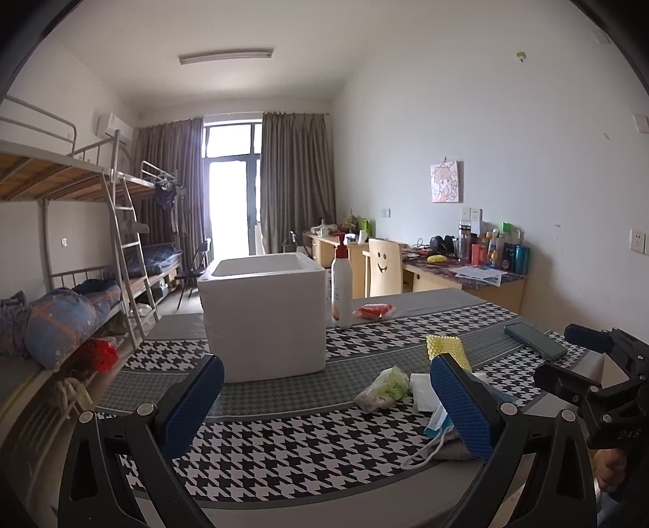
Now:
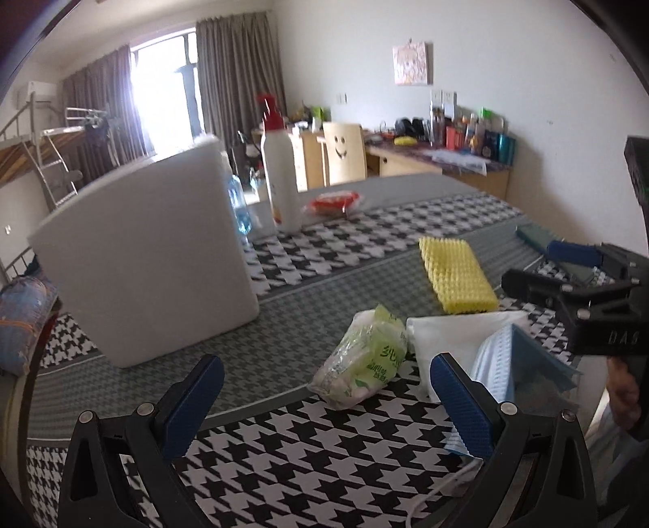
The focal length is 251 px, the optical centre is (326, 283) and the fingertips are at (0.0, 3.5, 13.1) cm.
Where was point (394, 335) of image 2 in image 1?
[401, 378]
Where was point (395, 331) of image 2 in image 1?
[402, 376]
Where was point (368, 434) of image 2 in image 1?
[382, 425]
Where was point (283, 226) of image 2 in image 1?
[339, 322]
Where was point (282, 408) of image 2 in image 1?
[336, 410]
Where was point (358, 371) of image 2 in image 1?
[380, 392]
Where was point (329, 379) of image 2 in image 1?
[365, 394]
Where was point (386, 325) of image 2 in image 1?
[398, 373]
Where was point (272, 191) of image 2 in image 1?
[335, 298]
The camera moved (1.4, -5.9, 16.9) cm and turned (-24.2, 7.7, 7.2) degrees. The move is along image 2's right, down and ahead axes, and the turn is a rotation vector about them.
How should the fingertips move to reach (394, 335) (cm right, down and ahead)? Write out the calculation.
In image 1: (401, 378)
Lens distortion: too large to triangulate
Depth: about 16.8 cm
Right of the camera: about 4.8 cm
Down from the camera: about 3.6 cm
From the fingertips = (right, down, depth) - fingertips = (4.8, 3.6, 16.8) - (0.0, 3.5, 13.1) = (4.8, 0.1, 3.7) cm
Between the fingers? no
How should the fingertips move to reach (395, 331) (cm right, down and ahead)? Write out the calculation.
In image 1: (402, 376)
Lens distortion: too large to triangulate
Depth: about 16.9 cm
Right of the camera: about 4.9 cm
Down from the camera: about 3.3 cm
From the fingertips = (right, down, depth) - fingertips = (4.9, 3.3, 16.9) - (0.0, 3.5, 13.1) = (4.9, -0.2, 3.8) cm
Between the fingers? no
